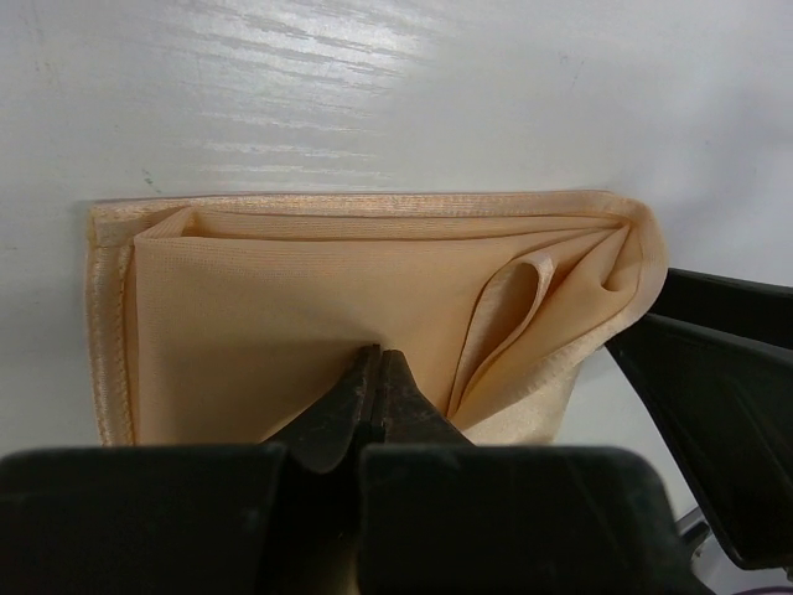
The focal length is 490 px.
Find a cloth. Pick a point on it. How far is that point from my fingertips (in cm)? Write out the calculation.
Where the fingertips would meet: pixel (380, 357), depth: about 14.9 cm
Cloth: pixel (232, 304), depth: about 11.7 cm
Forward = object depth - fingertip depth = 11.7 - 14.9 = -3.2 cm
Right of the fingertips: about -3.5 cm
Down from the fingertips: about -1.6 cm
Total distance = sqrt(forward^2 + right^2 + down^2) = sqrt((-3.2)^2 + (-3.5)^2 + (-1.6)^2) = 5.0 cm
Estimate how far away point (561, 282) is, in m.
0.170
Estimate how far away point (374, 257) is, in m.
0.134
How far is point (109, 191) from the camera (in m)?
0.096
